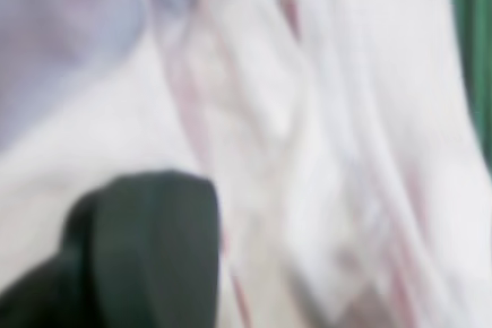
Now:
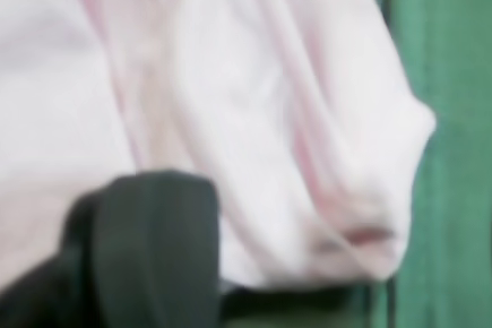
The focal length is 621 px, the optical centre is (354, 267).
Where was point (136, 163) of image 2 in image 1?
[239, 299]
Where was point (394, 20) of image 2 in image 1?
out of view
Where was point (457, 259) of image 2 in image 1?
out of view
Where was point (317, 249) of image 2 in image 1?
out of view
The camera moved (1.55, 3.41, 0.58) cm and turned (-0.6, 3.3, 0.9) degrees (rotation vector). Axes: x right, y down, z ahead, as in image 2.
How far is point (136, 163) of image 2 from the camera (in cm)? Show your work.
Match in image 1: (239, 299)
Lens distortion: small
Without the rotation = (239, 299) rotated by (0.6, -3.3, -0.9) degrees = (202, 295)
Parallax in y = 295 − 163 = 132 px
Pixels from centre = 295 − 267 = 28 px
Depth = (focal length × move down − pixels from centre × move ahead) ÷ parallax = (621 × 3.41 − 28 × 0.58) ÷ 132 = (2117.61 − 16.24) ÷ 132 = 2101.37 ÷ 132 = 15.9 cm
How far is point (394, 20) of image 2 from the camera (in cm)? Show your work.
Match in image 1: out of view, so can't triangulate
Depth by eye ≈ 15.5 cm
